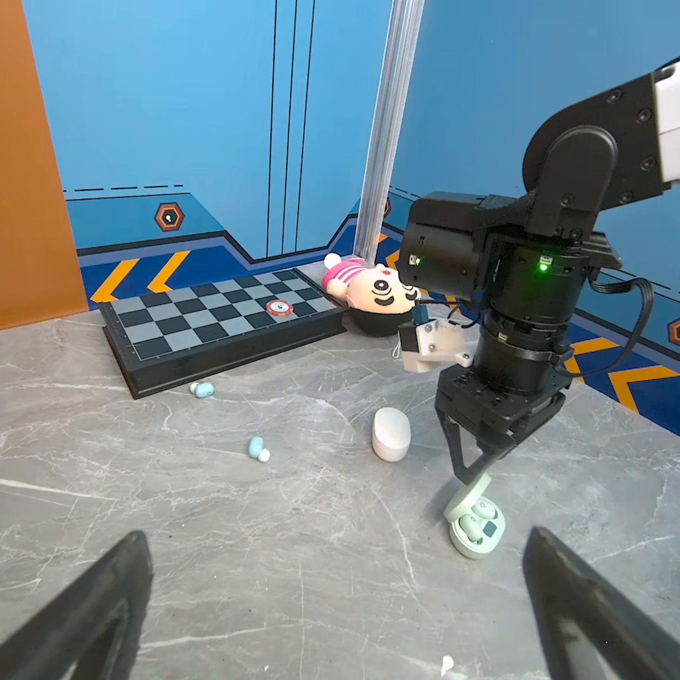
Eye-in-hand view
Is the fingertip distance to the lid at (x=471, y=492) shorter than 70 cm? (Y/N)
Y

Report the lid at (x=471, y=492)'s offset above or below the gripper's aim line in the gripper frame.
down 19.0 cm

